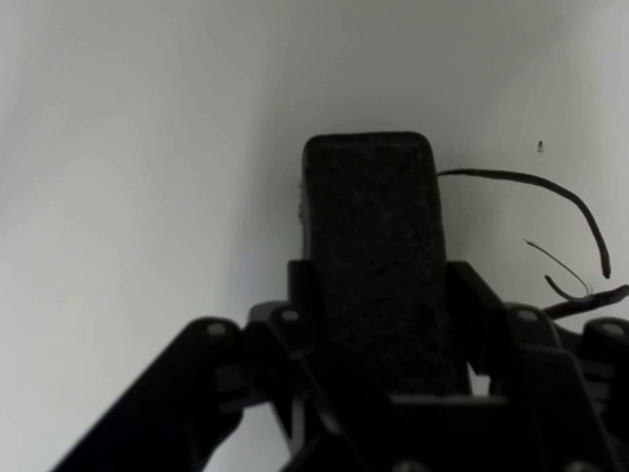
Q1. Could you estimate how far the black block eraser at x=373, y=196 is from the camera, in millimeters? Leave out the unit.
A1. 165

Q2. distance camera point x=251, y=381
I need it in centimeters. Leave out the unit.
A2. 11.7

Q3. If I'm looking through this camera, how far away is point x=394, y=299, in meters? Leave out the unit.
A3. 0.152

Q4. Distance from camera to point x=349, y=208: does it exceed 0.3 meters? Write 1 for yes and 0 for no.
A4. 0

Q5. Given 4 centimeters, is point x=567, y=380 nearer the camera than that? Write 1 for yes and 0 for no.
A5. 0

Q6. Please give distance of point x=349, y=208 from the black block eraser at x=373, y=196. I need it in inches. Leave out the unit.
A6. 0.4

